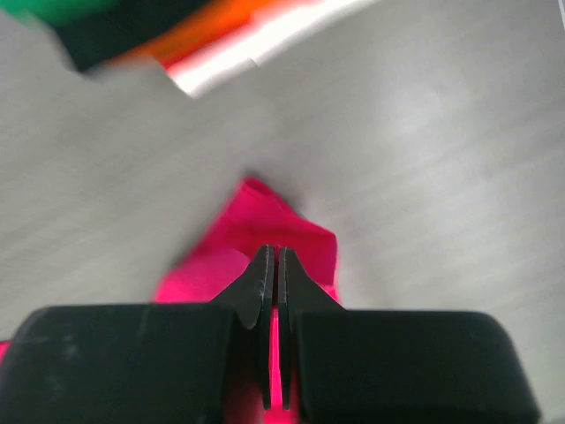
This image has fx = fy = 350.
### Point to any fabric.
(265,225)

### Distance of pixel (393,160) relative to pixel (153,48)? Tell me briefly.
Straight line: 7.3 in.

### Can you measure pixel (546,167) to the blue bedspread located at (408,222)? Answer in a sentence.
The camera can't see the blue bedspread from here.

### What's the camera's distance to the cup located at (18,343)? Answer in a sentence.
I can't tell, because I don't see any cup.

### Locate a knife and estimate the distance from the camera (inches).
No knife in view, so I can't say.

